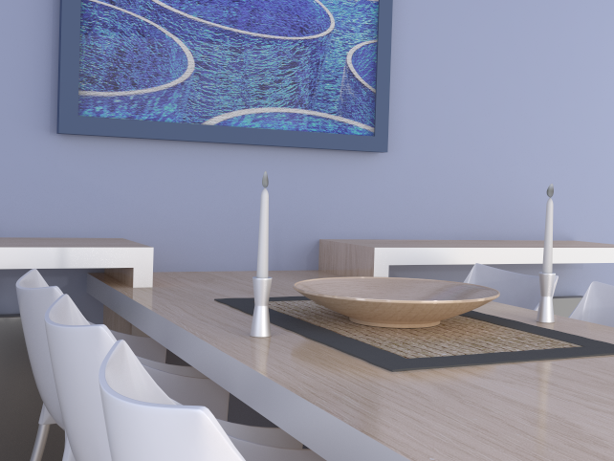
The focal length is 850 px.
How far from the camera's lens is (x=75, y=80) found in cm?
288

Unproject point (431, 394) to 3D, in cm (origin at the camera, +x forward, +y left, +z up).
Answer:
(131, -19, -25)

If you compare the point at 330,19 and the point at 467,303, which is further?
the point at 330,19

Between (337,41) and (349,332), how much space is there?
1.69 meters

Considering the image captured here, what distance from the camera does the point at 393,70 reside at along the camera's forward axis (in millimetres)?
3440

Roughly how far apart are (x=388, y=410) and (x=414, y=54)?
8.19 feet

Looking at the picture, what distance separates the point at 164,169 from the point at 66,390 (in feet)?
5.29

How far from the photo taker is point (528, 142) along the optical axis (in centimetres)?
373

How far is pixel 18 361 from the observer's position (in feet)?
9.35

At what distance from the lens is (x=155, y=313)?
2.10 meters

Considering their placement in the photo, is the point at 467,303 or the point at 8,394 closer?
the point at 467,303

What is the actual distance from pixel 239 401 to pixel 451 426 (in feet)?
7.22

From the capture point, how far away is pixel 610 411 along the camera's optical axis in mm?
1222

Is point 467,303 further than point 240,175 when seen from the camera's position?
No

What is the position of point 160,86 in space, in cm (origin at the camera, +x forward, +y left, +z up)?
(299, 51, 50)

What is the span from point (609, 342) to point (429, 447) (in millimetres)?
932

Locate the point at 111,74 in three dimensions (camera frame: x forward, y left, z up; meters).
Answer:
(2.93, 0.67, 0.53)

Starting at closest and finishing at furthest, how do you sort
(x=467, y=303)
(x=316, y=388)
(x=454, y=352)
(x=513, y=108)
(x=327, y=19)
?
(x=316, y=388), (x=454, y=352), (x=467, y=303), (x=327, y=19), (x=513, y=108)

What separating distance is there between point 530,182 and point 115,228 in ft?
6.01

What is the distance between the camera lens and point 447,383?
139 centimetres

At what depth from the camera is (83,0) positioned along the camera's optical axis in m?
2.87

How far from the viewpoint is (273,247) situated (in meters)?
3.27

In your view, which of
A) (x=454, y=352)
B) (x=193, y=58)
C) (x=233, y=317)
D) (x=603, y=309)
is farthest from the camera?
(x=193, y=58)
